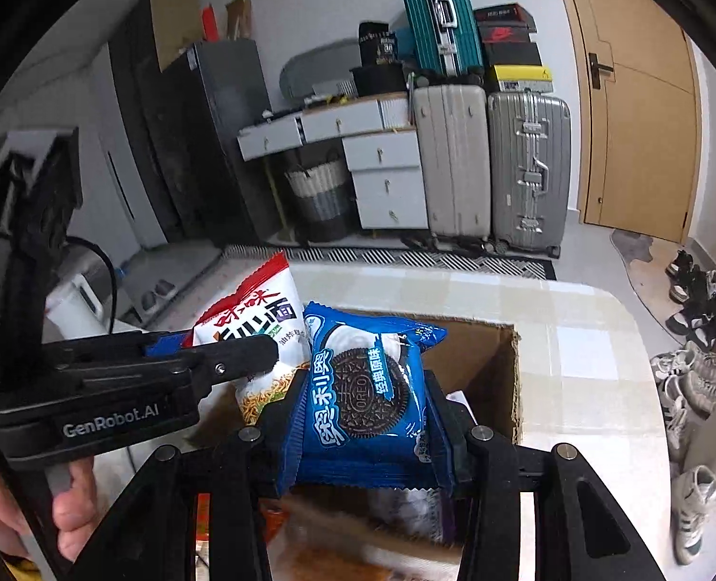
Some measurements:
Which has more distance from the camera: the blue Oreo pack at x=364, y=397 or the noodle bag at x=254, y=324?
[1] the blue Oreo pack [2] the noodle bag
[2] the noodle bag
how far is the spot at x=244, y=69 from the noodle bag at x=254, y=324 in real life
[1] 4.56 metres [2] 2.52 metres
[2] 2.52 metres
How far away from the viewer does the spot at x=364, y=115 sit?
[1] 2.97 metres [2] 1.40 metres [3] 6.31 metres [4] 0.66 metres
[2] 1.40 metres
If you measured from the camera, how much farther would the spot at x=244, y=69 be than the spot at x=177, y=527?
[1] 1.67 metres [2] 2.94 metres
[1] 1.67 metres
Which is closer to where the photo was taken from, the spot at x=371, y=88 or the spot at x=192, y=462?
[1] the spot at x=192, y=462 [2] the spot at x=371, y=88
[1] the spot at x=192, y=462
